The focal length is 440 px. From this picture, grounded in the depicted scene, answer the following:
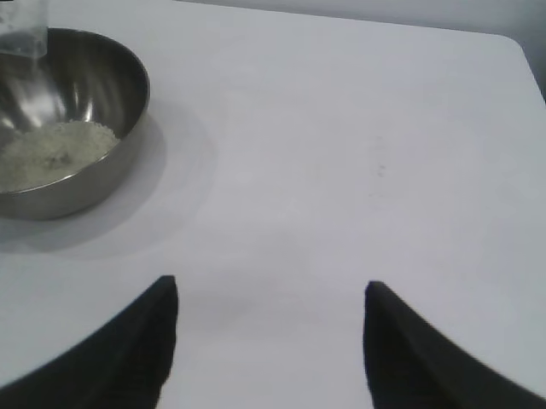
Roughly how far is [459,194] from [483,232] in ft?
0.15

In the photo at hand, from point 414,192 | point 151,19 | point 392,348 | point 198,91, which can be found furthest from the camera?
point 151,19

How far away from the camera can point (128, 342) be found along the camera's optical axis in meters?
0.09

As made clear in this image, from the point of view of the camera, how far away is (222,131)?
18.90 inches

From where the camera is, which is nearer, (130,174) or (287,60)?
(130,174)

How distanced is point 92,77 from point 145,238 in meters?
0.20

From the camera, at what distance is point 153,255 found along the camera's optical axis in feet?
1.24

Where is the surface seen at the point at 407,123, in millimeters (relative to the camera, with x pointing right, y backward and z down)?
(149, -498, -81)

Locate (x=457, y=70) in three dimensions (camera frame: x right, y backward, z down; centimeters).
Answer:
(23.4, -56.7, -16.1)

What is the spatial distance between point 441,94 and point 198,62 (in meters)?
0.30

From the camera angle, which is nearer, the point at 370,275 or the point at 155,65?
the point at 370,275

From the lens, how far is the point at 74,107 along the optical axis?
1.538ft

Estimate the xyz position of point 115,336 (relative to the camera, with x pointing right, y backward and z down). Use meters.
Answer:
(-0.032, -0.087, 0.028)

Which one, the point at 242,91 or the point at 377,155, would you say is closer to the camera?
the point at 377,155

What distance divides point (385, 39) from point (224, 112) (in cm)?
26.5

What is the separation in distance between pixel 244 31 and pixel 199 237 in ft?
1.13

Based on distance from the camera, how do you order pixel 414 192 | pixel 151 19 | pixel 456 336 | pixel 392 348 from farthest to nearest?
pixel 151 19, pixel 414 192, pixel 456 336, pixel 392 348

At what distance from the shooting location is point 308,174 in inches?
17.49

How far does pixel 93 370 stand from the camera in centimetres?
7.5

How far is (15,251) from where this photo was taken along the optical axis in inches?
14.80

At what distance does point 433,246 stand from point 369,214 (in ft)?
0.21

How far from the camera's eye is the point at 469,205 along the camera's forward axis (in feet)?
1.40

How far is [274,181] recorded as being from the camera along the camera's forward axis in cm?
43.7
